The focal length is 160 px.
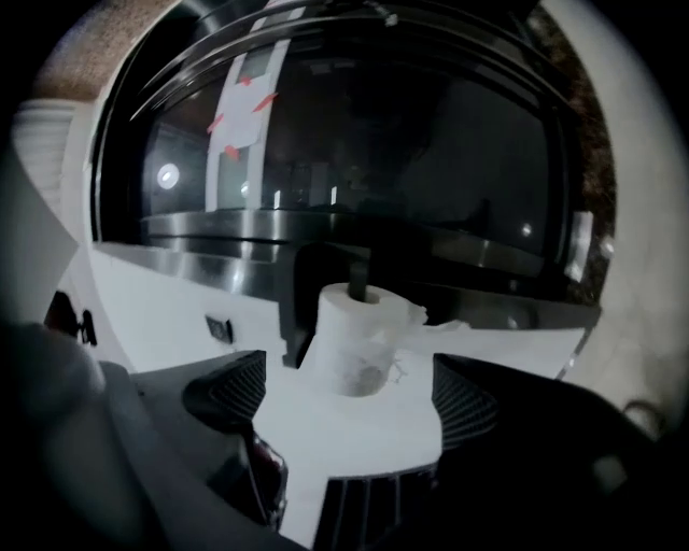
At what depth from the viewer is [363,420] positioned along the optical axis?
403mm

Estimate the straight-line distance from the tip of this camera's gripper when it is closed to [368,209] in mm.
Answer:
383

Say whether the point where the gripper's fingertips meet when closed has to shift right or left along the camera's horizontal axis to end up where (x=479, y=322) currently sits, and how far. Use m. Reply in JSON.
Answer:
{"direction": "right", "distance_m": 0.268}

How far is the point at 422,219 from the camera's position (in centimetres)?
39.5

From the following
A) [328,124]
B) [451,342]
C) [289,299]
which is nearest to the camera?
[289,299]

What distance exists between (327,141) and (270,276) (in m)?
0.39

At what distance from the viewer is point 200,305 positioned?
0.37m

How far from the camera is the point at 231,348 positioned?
38.8 centimetres

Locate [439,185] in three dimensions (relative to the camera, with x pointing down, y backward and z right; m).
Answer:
(-0.236, -0.365, 0.249)

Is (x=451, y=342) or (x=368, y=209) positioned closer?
(x=451, y=342)

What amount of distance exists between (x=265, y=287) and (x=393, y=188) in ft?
1.25

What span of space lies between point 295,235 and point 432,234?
1.237 feet

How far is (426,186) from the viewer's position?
1.221 ft

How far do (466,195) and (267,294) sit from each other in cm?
54.1

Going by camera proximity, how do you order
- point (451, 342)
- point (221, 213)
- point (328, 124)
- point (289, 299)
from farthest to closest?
point (221, 213) → point (328, 124) → point (451, 342) → point (289, 299)

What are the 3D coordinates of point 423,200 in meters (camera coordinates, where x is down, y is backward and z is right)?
(-0.194, -0.383, 0.205)

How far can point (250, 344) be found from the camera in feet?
1.24

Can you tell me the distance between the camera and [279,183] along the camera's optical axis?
41.8 cm

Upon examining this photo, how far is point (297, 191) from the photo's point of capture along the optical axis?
419 mm

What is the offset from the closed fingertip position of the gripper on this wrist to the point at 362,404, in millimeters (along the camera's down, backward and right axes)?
(307, -272, 52)

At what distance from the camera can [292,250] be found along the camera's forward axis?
16.7 centimetres

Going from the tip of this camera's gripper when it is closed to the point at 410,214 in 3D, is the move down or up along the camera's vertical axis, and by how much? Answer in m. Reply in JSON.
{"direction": "up", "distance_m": 0.210}

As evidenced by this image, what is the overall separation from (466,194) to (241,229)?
0.68 meters

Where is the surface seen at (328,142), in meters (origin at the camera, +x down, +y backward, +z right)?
(-0.360, -0.371, -0.047)

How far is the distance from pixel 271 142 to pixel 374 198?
13.96 inches

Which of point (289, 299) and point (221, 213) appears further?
point (221, 213)

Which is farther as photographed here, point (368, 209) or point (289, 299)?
point (368, 209)
